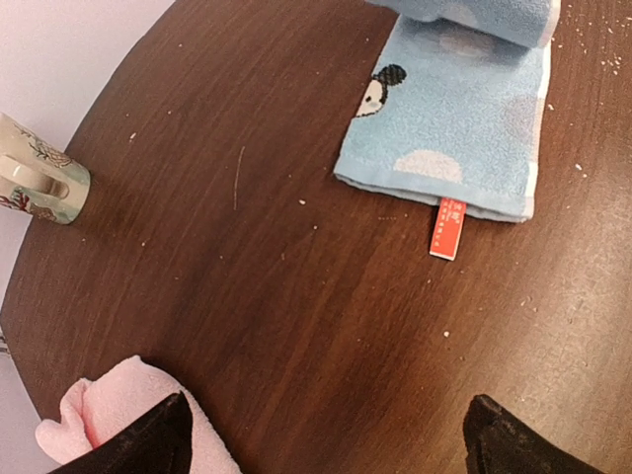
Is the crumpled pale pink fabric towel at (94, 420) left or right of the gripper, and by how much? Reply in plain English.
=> To line the gripper up with the crumpled pale pink fabric towel at (94, 420), it needs to move 19.4 centimeters to the left.
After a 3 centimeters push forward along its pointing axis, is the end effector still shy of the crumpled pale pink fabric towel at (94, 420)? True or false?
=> True
